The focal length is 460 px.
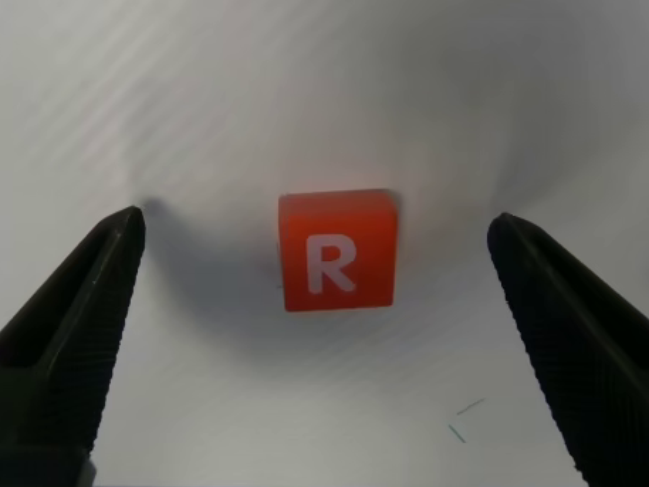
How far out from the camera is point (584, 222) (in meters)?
0.135

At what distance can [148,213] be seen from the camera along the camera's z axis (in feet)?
0.405

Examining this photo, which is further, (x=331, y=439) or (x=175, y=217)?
(x=331, y=439)

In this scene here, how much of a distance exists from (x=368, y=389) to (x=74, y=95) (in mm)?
127

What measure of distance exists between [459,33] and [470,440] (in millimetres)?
140

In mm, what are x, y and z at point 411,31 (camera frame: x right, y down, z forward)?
(20, -49, 108)

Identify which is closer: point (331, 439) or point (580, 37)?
point (580, 37)

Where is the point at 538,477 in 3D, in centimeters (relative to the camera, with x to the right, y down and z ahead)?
(8.3, 9.1, 18.7)

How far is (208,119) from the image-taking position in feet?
0.371

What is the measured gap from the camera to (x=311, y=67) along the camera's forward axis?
4.30 inches

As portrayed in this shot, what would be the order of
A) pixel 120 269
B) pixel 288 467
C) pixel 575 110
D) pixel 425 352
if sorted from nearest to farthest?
pixel 120 269 < pixel 575 110 < pixel 425 352 < pixel 288 467

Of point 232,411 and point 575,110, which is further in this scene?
point 232,411

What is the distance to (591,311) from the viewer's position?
9.4cm

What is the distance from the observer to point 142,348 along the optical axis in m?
0.145

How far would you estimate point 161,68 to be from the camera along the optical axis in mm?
106

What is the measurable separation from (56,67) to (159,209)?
4.3 centimetres

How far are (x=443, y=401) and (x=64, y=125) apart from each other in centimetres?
14.7

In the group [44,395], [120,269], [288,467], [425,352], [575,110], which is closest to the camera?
[44,395]

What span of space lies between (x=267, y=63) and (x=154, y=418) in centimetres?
12.7

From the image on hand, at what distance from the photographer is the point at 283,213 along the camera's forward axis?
11.5cm

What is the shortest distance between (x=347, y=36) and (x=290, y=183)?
0.039 metres

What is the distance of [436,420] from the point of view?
0.553ft

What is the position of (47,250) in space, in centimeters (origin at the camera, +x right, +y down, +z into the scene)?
(-8.1, 0.2, 12.6)
